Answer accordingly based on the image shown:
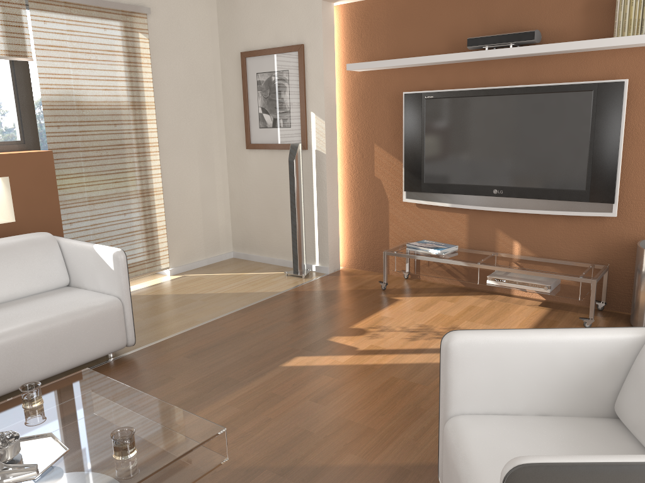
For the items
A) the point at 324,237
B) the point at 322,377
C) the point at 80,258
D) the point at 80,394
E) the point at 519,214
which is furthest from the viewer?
the point at 324,237

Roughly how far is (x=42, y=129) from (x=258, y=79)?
1.86 meters

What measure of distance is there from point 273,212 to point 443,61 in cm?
211

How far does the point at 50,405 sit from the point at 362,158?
334 centimetres

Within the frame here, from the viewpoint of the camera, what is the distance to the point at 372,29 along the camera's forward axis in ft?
15.1

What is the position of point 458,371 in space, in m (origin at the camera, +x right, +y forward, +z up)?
(0.46, 1.87, -0.44)

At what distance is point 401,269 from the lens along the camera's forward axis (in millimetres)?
4430

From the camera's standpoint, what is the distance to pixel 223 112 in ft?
17.9

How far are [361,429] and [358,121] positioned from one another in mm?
3005

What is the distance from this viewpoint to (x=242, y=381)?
301 centimetres

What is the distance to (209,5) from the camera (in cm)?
518

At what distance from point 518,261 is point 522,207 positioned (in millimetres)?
403

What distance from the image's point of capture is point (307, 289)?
459cm

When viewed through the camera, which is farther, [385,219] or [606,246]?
[385,219]

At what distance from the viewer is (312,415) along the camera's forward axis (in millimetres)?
2640

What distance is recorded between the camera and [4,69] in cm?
405

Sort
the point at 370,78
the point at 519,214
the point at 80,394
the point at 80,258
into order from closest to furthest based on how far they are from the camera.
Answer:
the point at 80,394 < the point at 80,258 < the point at 519,214 < the point at 370,78

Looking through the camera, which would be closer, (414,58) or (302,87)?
(414,58)

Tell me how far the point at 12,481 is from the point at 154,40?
3.92 metres

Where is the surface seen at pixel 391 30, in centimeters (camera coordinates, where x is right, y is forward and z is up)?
(55, 449, 170)

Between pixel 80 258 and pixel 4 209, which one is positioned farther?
pixel 4 209

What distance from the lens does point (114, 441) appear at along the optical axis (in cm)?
181

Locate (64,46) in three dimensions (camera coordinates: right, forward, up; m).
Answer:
(-1.90, 4.12, 1.44)
